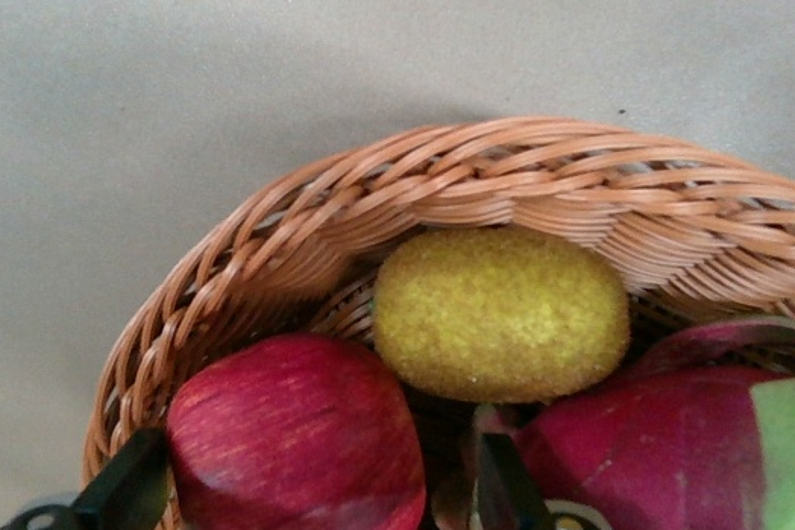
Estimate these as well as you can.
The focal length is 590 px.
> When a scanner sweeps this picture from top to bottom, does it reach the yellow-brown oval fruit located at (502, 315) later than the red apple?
no
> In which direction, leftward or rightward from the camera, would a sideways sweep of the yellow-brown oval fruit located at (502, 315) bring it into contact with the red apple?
leftward
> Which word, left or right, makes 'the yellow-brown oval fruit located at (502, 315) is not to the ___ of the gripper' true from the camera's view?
left
